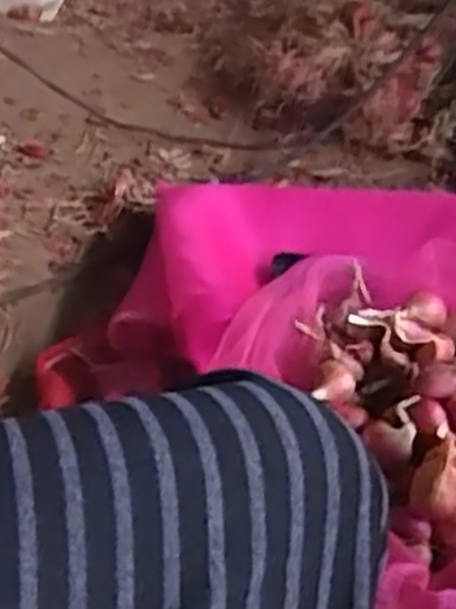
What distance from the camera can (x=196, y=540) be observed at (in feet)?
1.309

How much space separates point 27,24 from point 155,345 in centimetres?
81.8

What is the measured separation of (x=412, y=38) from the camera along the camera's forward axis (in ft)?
3.960

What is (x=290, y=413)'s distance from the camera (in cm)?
46.4

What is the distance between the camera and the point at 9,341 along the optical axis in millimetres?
935

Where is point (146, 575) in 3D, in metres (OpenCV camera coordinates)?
(-0.034, 0.112, 0.385)

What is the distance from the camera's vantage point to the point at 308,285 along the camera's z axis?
2.326 feet

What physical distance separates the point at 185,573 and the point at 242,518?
0.037 meters

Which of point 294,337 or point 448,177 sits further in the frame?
point 448,177

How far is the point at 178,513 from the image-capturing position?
401mm

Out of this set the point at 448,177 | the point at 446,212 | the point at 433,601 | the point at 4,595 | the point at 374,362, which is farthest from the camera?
the point at 448,177

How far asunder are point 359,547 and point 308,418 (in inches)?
2.59

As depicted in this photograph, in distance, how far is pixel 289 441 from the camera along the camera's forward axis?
0.447 m

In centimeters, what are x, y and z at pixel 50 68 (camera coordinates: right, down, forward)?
(-27.1, -36.0, 134.5)

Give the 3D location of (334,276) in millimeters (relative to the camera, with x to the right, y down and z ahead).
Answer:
(86, -23, 748)

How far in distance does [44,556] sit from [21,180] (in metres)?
0.796

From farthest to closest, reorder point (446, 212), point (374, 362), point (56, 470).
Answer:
1. point (446, 212)
2. point (374, 362)
3. point (56, 470)

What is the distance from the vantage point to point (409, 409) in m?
0.627

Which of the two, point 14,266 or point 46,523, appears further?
point 14,266

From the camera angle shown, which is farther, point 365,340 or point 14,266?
point 14,266

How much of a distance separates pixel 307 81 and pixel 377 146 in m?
0.126

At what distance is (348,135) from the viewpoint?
1.195 metres

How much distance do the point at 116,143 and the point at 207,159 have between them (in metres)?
0.128
